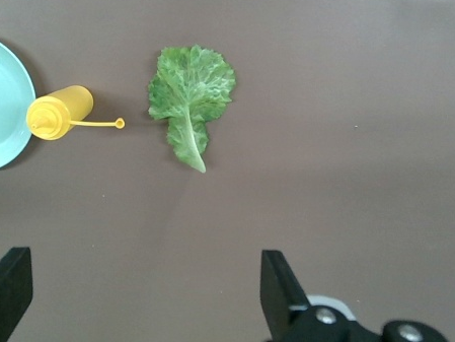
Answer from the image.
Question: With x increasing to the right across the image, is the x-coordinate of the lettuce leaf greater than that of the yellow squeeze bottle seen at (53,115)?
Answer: yes

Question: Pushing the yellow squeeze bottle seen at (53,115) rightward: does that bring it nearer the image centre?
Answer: yes

